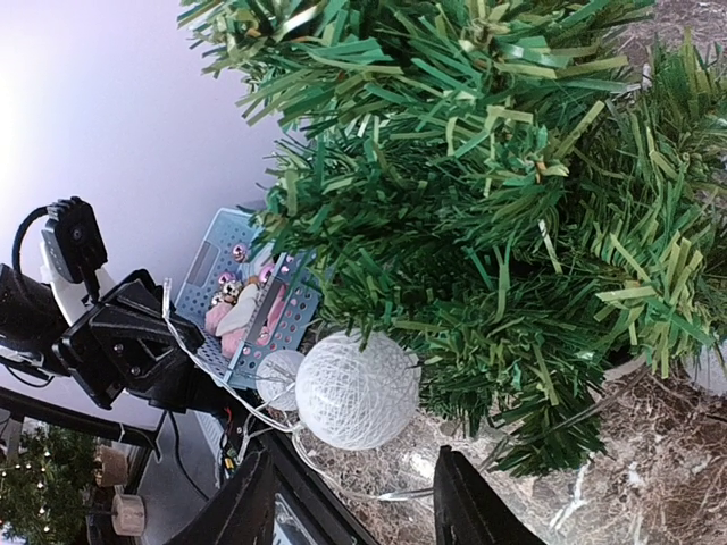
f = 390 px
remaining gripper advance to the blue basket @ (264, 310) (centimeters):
30.0
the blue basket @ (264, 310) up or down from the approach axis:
down
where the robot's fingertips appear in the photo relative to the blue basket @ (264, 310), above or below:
below
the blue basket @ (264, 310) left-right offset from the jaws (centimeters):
10.0 to the left
